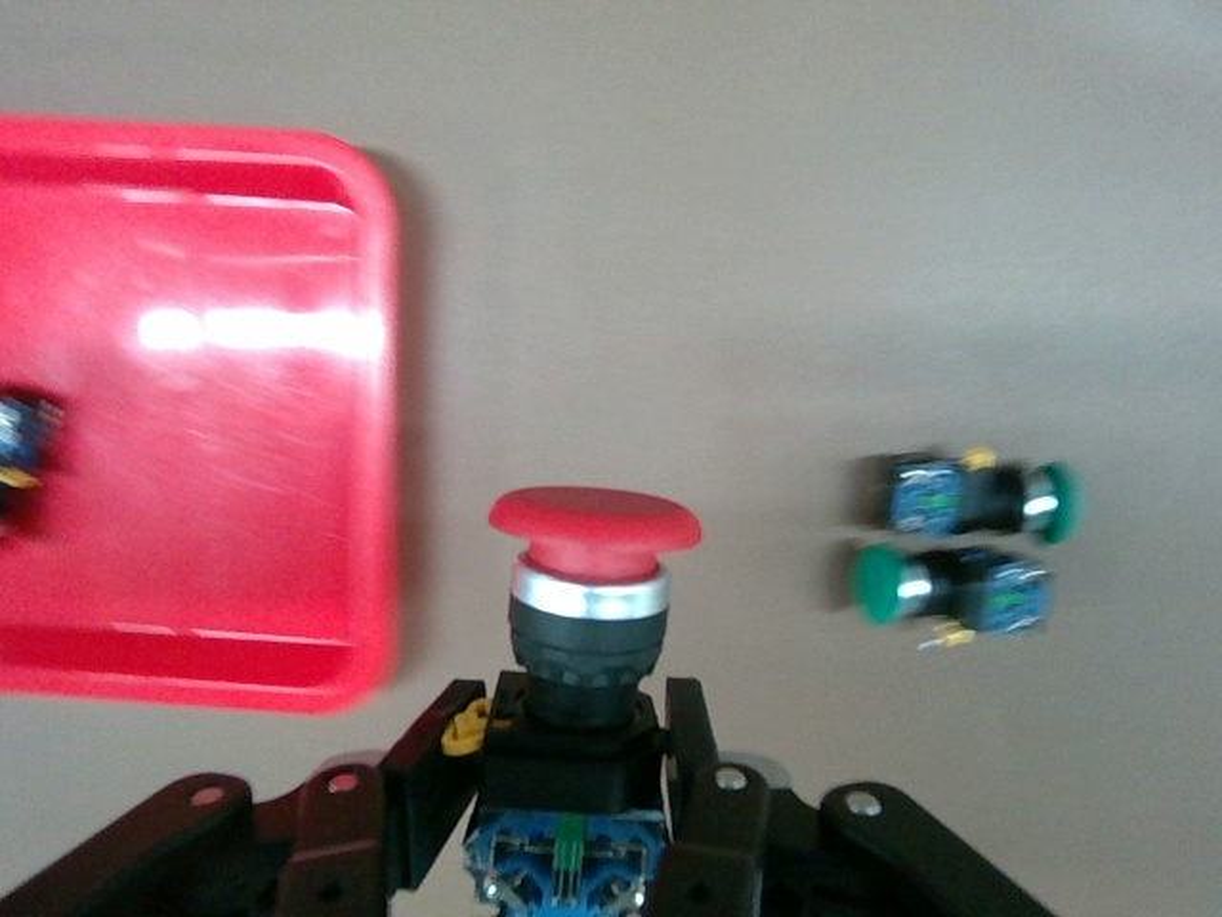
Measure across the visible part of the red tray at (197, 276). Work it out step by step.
Real span ≈ 26.1 cm
Opposite edges: (196, 701), (198, 126)
Span in pixels = √((198 - 196)² + (701 - 126)²) = 575 px
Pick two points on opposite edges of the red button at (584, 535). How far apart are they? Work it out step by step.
Real span ≈ 3.2 cm
Opposite edges: (514, 535), (699, 535)
Span in pixels = 699 - 514 = 185 px
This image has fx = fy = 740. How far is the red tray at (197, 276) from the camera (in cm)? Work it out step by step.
Distance from the camera = focal length × real span / span in pixels = 740 × 26.1 / 575 = 33.6 cm
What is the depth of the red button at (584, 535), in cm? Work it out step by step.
Distance from the camera = focal length × real span / span in pixels = 740 × 3.2 / 185 = 12.8 cm
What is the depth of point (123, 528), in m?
0.368
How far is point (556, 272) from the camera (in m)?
0.344
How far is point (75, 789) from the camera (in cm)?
39.5
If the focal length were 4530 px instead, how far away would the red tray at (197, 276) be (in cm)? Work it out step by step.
Distance from the camera = focal length × real span / span in pixels = 4530 × 26.1 / 575 = 205.6 cm
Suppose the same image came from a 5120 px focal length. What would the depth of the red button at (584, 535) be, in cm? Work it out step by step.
Distance from the camera = focal length × real span / span in pixels = 5120 × 3.2 / 185 = 88.6 cm
